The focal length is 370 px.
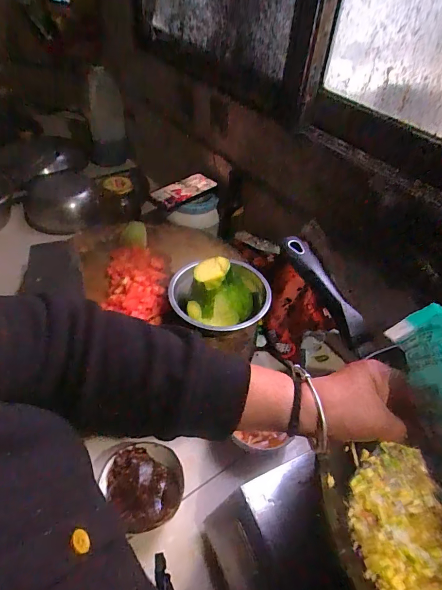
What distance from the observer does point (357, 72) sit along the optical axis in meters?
0.567

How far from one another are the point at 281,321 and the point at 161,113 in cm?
57.9

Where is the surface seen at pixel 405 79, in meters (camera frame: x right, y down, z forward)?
(0.263, -0.306, 0.526)

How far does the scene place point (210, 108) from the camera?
869 mm

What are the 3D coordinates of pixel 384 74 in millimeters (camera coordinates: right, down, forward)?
(239, -323, 541)

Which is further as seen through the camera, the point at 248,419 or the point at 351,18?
the point at 351,18

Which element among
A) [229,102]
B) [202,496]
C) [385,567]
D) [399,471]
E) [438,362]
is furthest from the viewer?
[229,102]

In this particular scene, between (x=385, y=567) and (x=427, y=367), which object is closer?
(x=427, y=367)

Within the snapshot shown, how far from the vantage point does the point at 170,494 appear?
0.515 meters

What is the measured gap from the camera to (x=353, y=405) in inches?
11.35

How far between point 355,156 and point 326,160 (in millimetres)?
48

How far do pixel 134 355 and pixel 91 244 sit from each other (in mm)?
487

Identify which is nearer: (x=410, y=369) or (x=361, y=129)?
(x=410, y=369)

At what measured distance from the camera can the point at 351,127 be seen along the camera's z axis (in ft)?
1.887

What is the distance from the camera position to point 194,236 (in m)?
0.796

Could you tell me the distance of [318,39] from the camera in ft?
1.961

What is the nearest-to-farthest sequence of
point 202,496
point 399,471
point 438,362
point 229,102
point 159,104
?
point 438,362
point 399,471
point 202,496
point 229,102
point 159,104

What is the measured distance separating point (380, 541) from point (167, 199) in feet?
2.225

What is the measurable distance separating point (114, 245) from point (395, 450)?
1.933 ft

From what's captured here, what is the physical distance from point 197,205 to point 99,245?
23.2 centimetres

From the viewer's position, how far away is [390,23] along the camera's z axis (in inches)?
20.04

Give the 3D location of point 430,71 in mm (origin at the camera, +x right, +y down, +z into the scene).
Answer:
(282, -300, 498)

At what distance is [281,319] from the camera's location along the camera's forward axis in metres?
0.713
